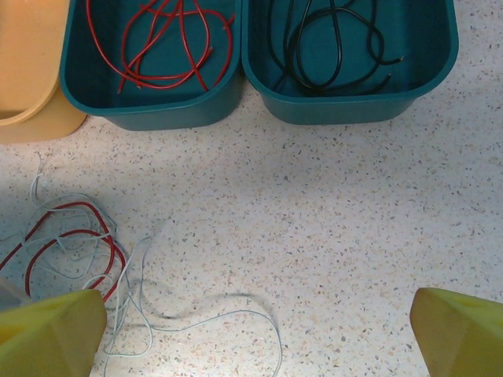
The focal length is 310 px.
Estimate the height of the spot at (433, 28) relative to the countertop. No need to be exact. Its height is 47 mm.
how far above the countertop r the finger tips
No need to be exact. I'd estimate 179 mm.
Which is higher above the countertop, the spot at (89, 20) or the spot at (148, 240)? It's the spot at (89, 20).
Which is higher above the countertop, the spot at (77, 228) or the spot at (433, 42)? The spot at (433, 42) is higher.
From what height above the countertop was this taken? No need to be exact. The camera is at 277 mm.
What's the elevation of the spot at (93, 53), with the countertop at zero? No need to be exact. Its height is 37 mm.
